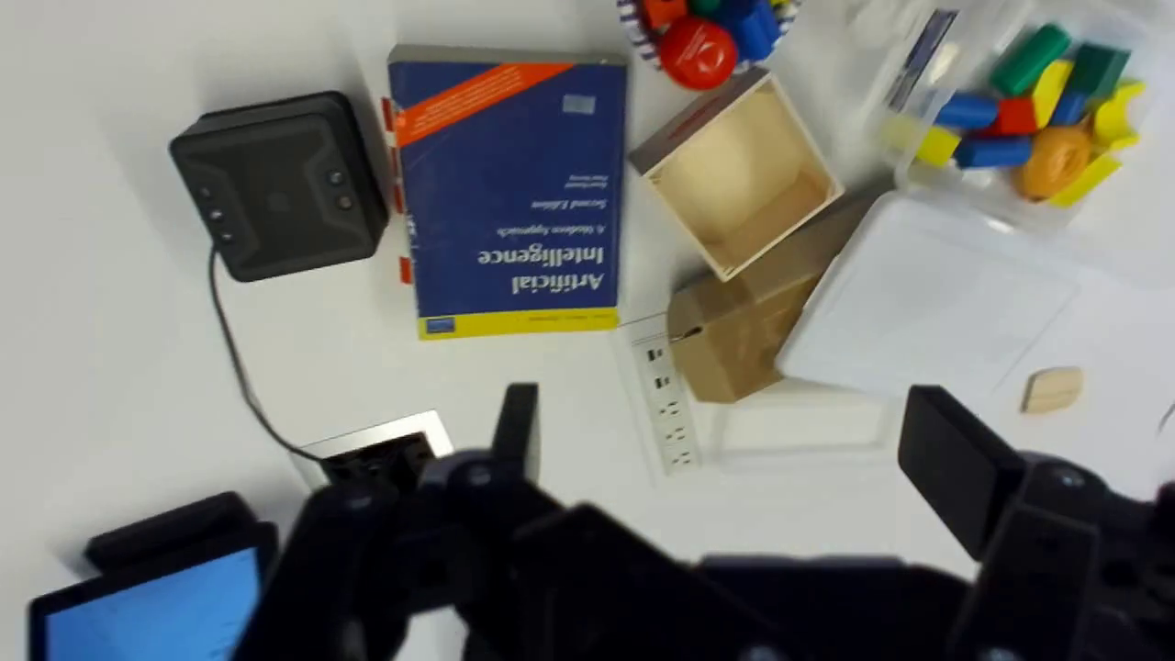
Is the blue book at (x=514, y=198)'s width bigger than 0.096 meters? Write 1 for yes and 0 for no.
1
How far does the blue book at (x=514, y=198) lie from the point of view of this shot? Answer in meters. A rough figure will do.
0.57 meters
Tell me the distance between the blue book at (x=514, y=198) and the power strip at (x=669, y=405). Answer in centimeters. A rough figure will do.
31 centimeters
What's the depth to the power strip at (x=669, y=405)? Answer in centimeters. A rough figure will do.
76 centimeters
